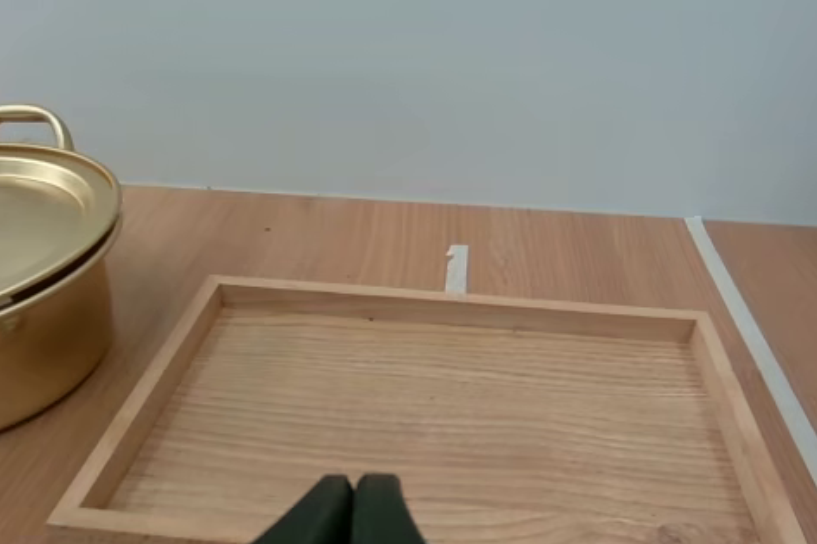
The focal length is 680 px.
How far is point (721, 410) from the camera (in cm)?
29.7
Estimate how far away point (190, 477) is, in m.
0.266
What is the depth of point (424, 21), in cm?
41.2
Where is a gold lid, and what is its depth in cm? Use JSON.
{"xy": [25, 206], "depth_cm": 30.6}
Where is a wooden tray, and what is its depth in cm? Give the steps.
Location: (577, 453)
Edge pixels: (115, 418), (777, 477)
Apparent span = √((777 - 115)² + (477 - 418)²) = 665 px
Actual span ≈ 26.0 cm
Depth = focal length · actual span / apparent span = 680 · 26.0 / 665 = 26.6 cm
